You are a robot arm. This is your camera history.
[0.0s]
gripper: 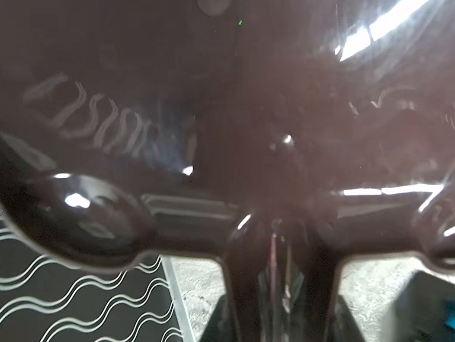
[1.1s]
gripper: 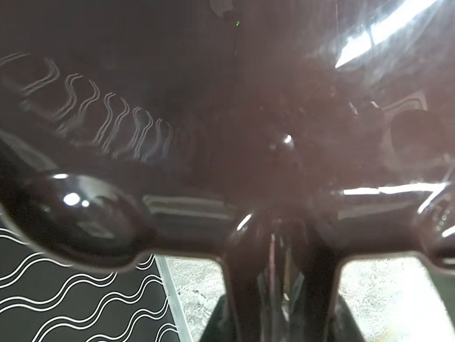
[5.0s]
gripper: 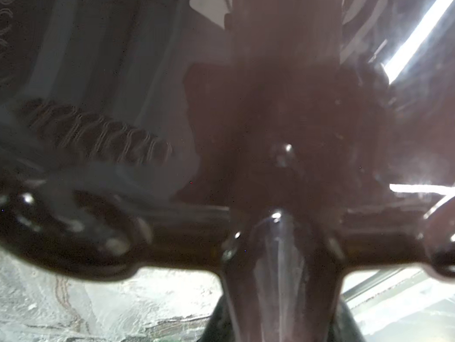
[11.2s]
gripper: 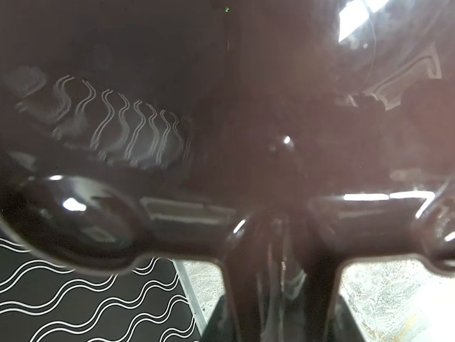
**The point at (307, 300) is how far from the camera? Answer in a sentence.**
The point at (307, 300) appears at a camera distance of 4.9 cm.

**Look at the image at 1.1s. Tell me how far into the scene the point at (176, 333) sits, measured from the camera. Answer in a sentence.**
The estimated depth of the point at (176, 333) from the camera is 55.7 cm.

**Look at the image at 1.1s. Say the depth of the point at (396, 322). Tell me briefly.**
The depth of the point at (396, 322) is 33.5 cm.

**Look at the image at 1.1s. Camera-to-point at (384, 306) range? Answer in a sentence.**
Along the camera's viewing axis, the point at (384, 306) is 34.2 cm out.

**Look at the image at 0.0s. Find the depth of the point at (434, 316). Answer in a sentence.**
Judging by eye, the point at (434, 316) is 11.4 cm from the camera.

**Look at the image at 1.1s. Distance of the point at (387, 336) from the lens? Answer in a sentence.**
Judging by eye, the point at (387, 336) is 34.1 cm from the camera.

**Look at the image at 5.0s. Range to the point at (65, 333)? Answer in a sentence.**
The distance from the camera to the point at (65, 333) is 26.4 cm.

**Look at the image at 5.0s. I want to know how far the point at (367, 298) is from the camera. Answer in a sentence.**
Seen from the camera, the point at (367, 298) lies at a depth of 16.2 cm.

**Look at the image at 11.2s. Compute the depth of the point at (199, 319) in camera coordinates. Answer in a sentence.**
Relative to the camera, the point at (199, 319) sits at a depth of 56.9 cm.

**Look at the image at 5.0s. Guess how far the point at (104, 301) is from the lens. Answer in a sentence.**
The distance from the camera to the point at (104, 301) is 20.9 cm.

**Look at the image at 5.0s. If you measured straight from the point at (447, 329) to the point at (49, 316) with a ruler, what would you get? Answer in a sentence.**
The point at (447, 329) and the point at (49, 316) sit about 27.4 cm from each other.

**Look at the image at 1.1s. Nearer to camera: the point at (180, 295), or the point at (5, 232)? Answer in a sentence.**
In the depth comparison of the point at (180, 295) and the point at (5, 232), the closer one is the point at (5, 232).

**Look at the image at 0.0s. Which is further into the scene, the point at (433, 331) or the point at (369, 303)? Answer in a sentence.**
Between the point at (369, 303) and the point at (433, 331), the one that lies farther from the camera is the point at (369, 303).

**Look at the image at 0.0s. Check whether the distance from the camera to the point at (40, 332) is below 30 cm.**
no

